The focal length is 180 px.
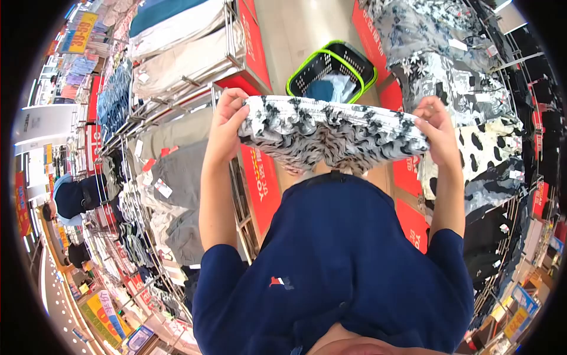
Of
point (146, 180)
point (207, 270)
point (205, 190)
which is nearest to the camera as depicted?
point (207, 270)

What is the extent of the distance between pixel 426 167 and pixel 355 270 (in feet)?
2.09

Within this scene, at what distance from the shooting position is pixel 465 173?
0.52 metres

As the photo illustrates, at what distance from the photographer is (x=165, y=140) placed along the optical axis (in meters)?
0.74

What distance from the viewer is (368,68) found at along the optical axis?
91.9cm

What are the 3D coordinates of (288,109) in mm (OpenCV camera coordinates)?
(-10, -117, 290)

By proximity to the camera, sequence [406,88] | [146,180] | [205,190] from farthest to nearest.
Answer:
[146,180], [406,88], [205,190]

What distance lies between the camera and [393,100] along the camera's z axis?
3.227ft

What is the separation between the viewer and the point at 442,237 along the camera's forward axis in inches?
9.66

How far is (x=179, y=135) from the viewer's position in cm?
75.5

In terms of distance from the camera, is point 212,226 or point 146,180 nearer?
point 212,226

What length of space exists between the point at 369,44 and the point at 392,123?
1186mm

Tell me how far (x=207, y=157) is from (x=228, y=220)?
0.14m

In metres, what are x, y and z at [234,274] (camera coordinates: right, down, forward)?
(-0.092, 0.148, 0.243)

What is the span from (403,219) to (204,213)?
4.520 ft

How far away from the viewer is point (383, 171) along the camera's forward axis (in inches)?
56.22

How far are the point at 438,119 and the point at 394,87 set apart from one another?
927 mm

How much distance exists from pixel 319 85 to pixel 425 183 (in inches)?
39.14

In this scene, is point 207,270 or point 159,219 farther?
point 159,219

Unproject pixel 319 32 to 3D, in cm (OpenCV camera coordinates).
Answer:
(24.2, -141.8, 133.5)

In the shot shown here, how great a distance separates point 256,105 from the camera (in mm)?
285

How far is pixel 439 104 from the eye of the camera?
0.22 meters

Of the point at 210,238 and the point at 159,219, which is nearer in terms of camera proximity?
the point at 210,238
